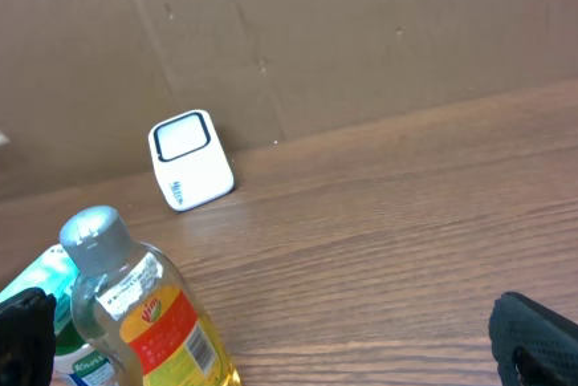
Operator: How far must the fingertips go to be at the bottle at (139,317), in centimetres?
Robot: It measures 16.1 cm.
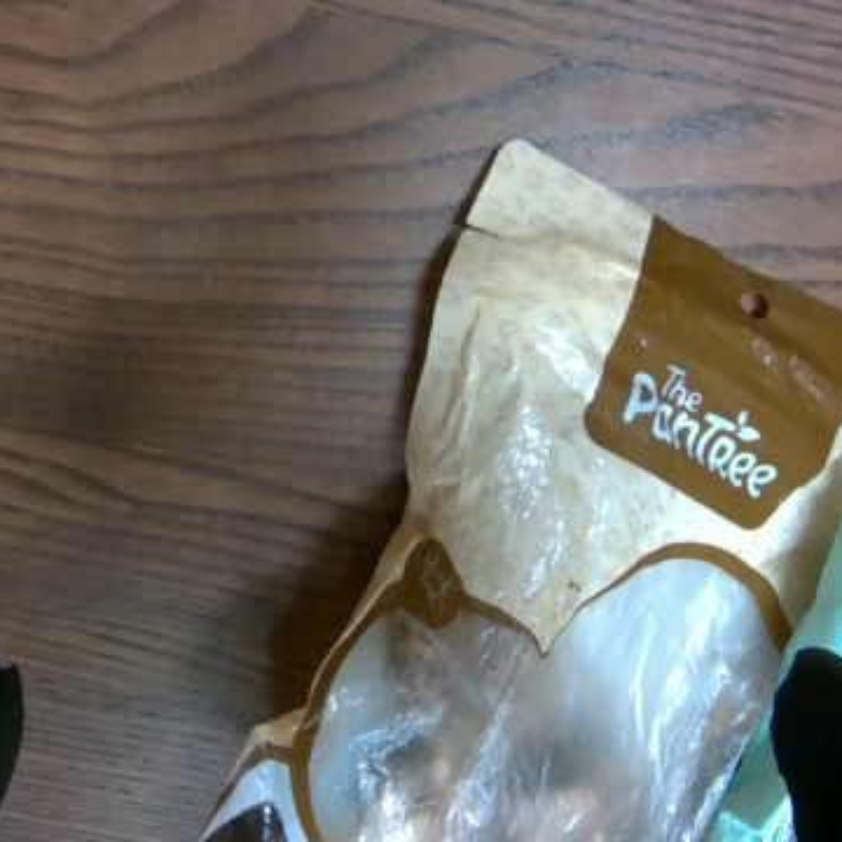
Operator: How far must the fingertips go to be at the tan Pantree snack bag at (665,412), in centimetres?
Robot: It measures 11.8 cm.
